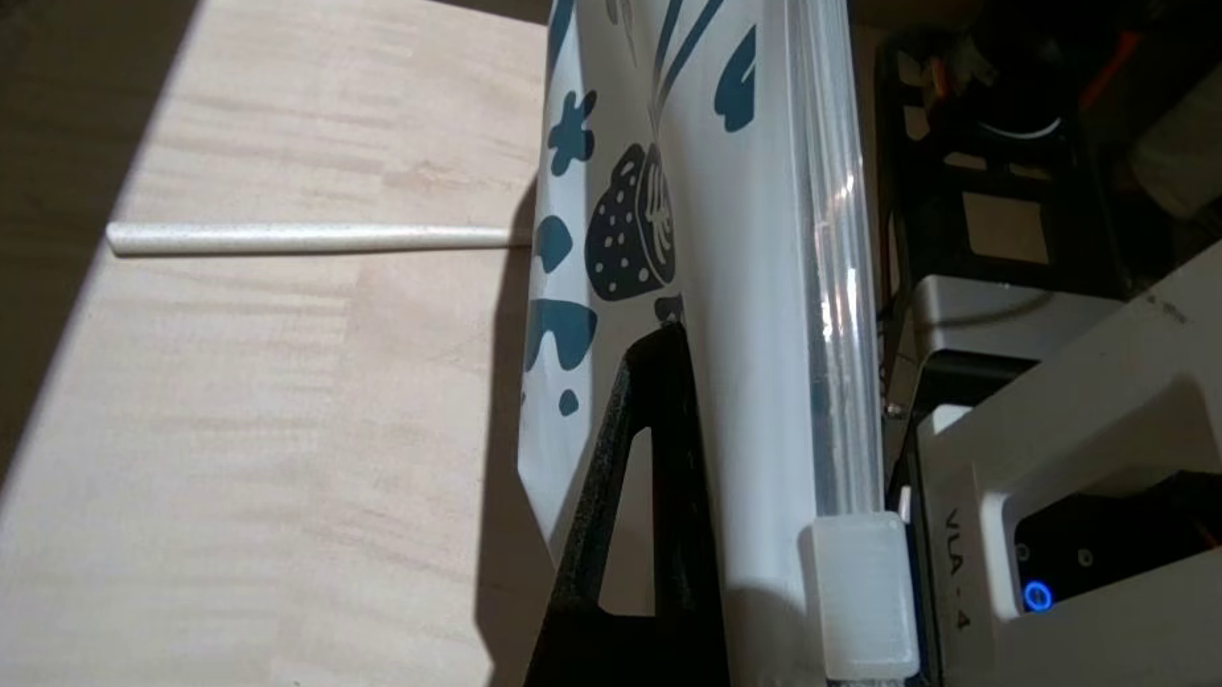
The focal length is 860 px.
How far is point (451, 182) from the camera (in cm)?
30.6
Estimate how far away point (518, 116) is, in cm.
32.6
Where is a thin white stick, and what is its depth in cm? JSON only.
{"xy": [164, 239], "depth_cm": 26.8}
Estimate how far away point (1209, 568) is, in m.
0.282
